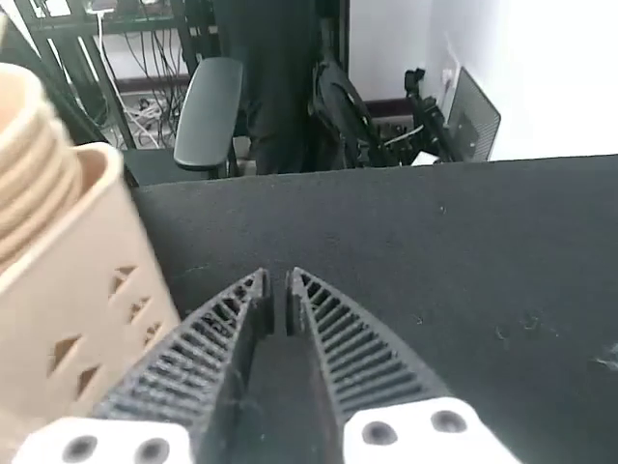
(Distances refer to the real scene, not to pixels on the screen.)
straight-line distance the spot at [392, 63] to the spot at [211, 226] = 1526 mm.
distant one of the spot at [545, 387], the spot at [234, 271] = The spot at [234, 271].
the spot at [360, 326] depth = 109 mm.
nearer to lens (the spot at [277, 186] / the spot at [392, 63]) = The spot at [277, 186].
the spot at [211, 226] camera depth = 335 mm.
